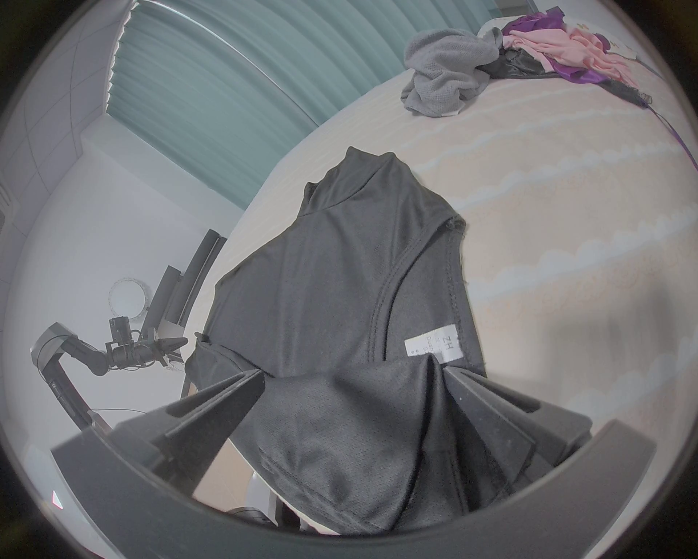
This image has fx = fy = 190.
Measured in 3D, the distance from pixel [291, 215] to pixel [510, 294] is 37 centimetres.
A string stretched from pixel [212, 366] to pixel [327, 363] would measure 27 centimetres.
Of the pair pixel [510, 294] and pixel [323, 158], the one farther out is pixel [323, 158].
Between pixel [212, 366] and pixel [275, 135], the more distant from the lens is pixel [275, 135].
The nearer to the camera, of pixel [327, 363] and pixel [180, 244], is pixel [327, 363].
